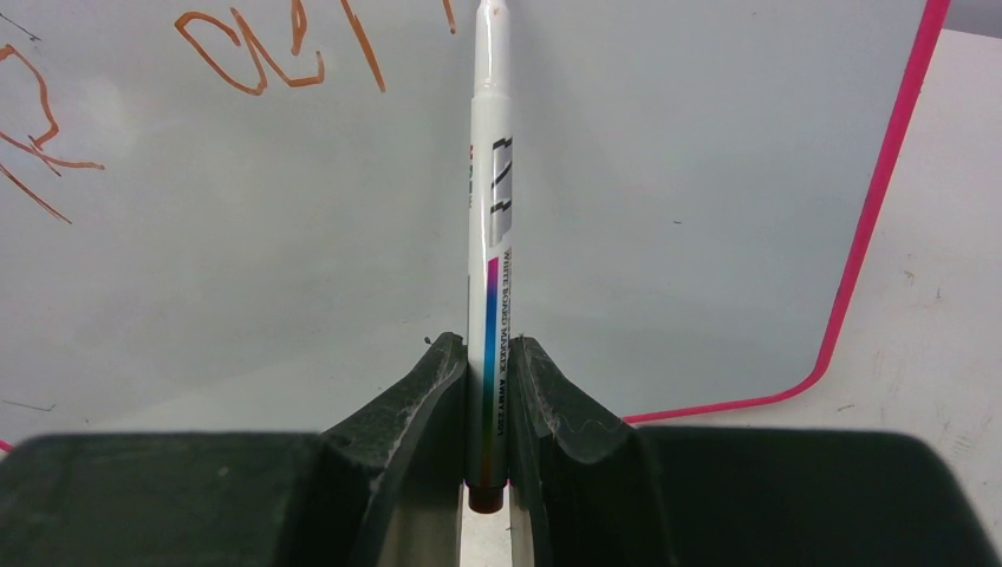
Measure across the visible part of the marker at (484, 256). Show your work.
Physical span ≈ 1.0 cm
Endpoints: (469, 256), (511, 257)
Apparent span = √((511 − 469)² + (257 − 256)²) = 42 px
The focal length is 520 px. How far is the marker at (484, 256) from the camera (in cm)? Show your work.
Depth = focal length × physical span ÷ apparent span = 520 × 1.0 ÷ 42 = 12.4 cm
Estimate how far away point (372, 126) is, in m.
0.155
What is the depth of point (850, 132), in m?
0.160
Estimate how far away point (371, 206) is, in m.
0.173
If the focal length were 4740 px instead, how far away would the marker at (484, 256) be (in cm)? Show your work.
Depth = focal length × physical span ÷ apparent span = 4740 × 1.0 ÷ 42 = 112.9 cm
